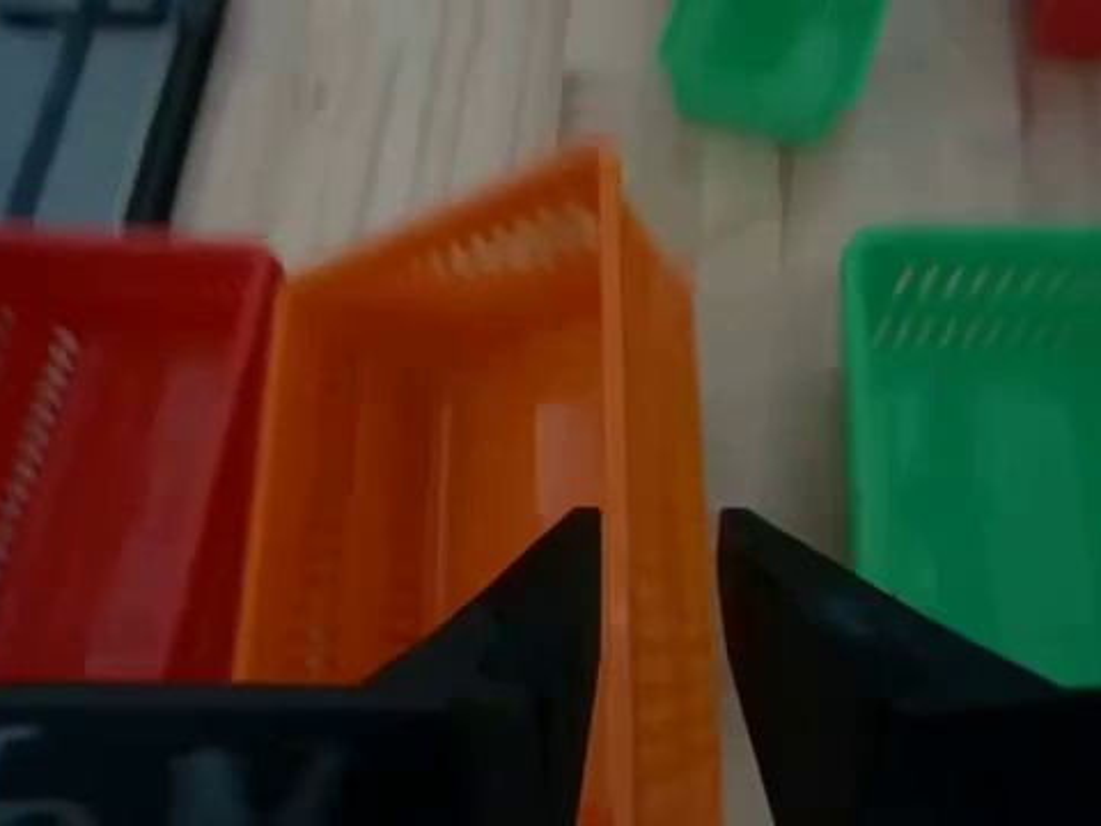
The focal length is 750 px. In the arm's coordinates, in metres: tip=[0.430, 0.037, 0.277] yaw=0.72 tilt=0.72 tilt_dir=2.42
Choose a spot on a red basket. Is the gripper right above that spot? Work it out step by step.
Red basket: at (60, 446)
Going straight down, the gripper lands at: (692, 654)
Error right in the image ≈ -0.217 m
Error up in the image ≈ 0.062 m
Image right, in the arm's axes = (cos(yaw), sin(yaw)) = (cos(0.72), sin(0.72)) = (0.752, 0.659)
Image up, in the arm's axes = (-sin(yaw), cos(yaw)) = (-0.659, 0.752)
Move = error right × image right + error up × image up = -0.217 × (0.752, 0.659) + 0.062 × (-0.659, 0.752) = (-0.204, -0.096) m
Target = tip + move = (0.430, 0.037) + (-0.204, -0.096) = (0.226, -0.059) m
Distance to move = √((-0.204)² + (-0.096)²) = 0.225 m
Lined up (within 0.02 m)? 0.225 ≥ 0.02, so no
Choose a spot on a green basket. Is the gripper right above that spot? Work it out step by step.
Green basket: at (1090, 411)
Going straight down, the gripper lands at: (692, 654)
Error right in the image ≈ 0.132 m
Error up in the image ≈ 0.064 m
Image right, in the arm's axes = (cos(yaw), sin(yaw)) = (cos(0.72), sin(0.72)) = (0.752, 0.659)
Image up, in the arm's axes = (-sin(yaw), cos(yaw)) = (-0.659, 0.752)
Move = error right × image right + error up × image up = 0.132 × (0.752, 0.659) + 0.064 × (-0.659, 0.752) = (0.057, 0.135) m
Target = tip + move = (0.430, 0.037) + (0.057, 0.135) = (0.487, 0.172) m
Distance to move = √(0.057² + 0.135²) = 0.147 m
Lined up (within 0.02 m)? 0.147 ≥ 0.02, so no
